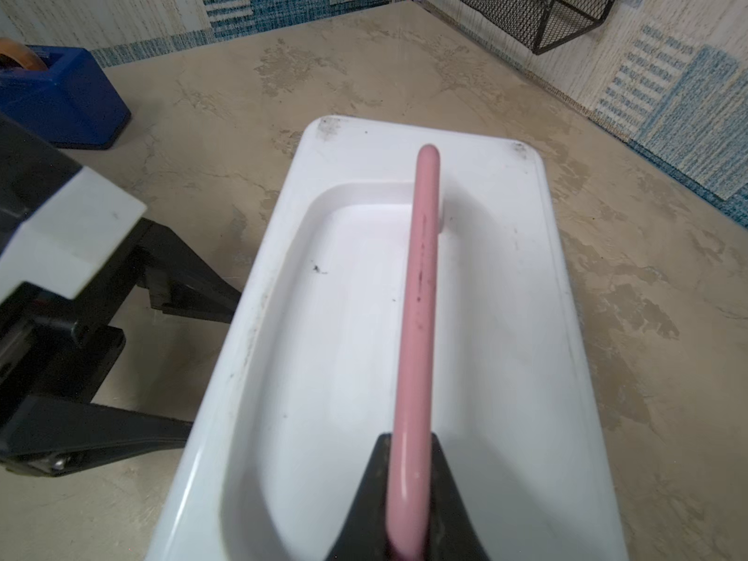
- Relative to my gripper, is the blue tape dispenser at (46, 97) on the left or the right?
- Left.
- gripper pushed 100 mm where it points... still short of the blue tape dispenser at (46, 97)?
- Yes.
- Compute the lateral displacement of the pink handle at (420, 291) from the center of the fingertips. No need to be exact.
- Right by 5 mm.
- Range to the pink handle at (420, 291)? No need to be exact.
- 86 mm.
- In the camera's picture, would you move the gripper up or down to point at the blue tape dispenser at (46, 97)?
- Up.
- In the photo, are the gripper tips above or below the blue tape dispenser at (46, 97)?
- Below.
